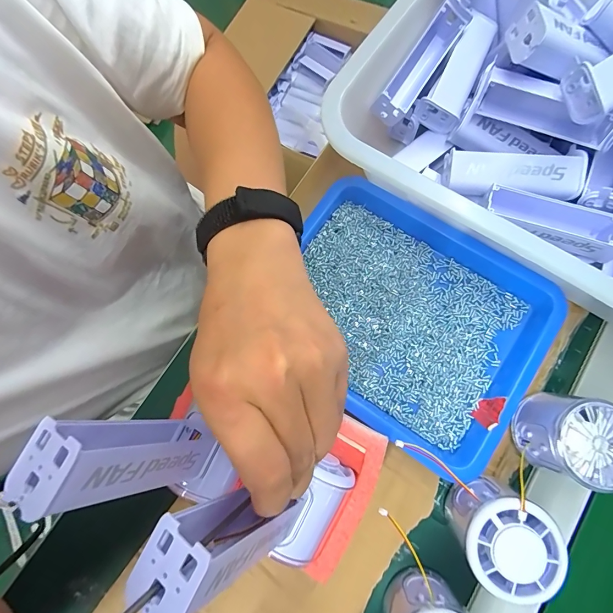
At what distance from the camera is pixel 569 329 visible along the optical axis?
286mm

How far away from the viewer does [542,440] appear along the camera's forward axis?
23.6 cm

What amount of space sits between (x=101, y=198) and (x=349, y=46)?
32.55 inches

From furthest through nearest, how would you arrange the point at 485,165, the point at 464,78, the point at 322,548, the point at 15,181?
the point at 464,78 → the point at 485,165 → the point at 322,548 → the point at 15,181

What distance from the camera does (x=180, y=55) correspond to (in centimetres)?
24.6

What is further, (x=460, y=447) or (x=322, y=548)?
(x=460, y=447)

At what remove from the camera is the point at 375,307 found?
11.83 inches

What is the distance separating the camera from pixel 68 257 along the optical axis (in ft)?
0.769

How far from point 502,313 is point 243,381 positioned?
0.242 metres

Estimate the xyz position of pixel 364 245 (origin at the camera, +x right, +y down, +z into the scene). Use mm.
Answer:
(53, -56, 311)

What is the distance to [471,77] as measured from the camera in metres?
0.348

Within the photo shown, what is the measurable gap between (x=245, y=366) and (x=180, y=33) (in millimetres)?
249

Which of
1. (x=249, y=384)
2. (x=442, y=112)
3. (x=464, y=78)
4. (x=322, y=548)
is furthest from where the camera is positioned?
(x=464, y=78)

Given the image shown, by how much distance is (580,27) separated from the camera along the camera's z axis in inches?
9.42

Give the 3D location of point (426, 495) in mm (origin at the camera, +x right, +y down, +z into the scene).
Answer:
(93, 145, 269)

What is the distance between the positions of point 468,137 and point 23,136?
30.9 centimetres

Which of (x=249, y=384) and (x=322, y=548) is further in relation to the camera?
(x=322, y=548)

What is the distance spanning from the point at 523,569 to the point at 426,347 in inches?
5.86

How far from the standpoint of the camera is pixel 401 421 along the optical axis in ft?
0.910

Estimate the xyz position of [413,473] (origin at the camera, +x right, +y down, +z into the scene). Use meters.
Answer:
(0.084, 0.130, 0.272)

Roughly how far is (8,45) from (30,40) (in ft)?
0.041

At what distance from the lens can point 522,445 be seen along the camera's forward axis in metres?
0.261
